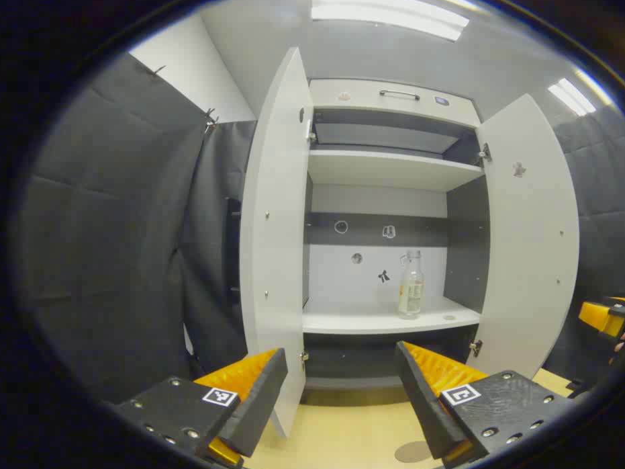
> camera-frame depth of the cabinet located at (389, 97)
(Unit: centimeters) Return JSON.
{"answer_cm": 44.9}
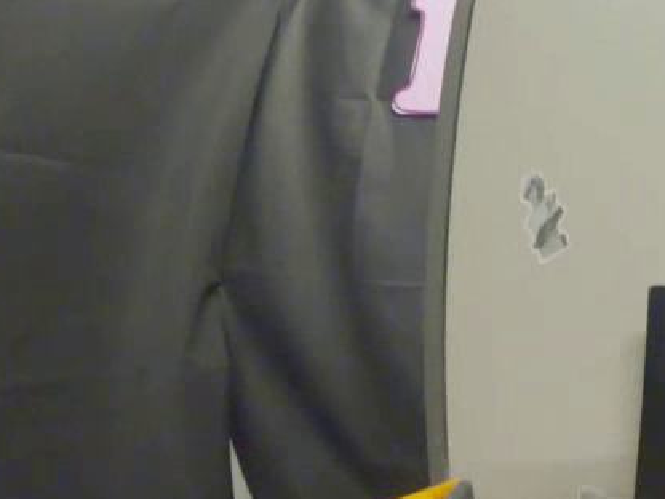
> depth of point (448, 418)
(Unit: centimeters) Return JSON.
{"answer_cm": 40.8}
